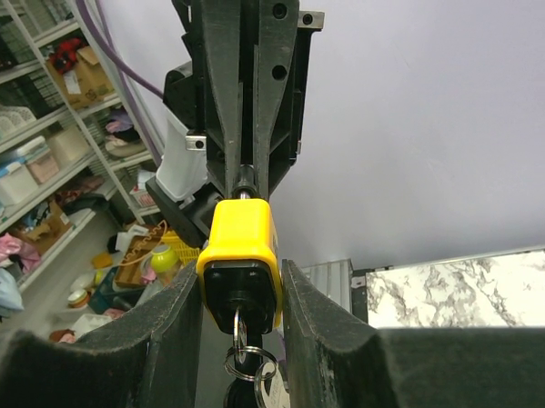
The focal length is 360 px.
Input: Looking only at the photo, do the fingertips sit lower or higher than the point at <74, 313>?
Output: higher
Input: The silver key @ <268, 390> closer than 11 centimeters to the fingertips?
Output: yes
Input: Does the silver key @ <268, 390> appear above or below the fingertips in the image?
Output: below
